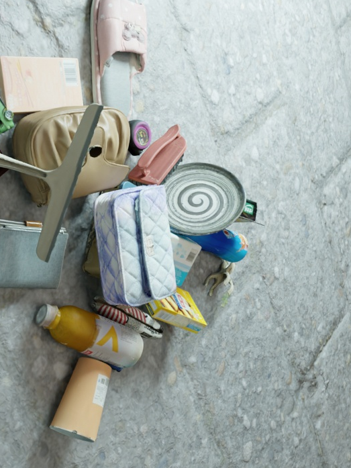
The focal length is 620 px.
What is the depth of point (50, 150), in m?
0.929
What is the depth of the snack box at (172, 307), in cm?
116.0
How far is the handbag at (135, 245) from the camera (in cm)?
101.6
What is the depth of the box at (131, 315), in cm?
109.2
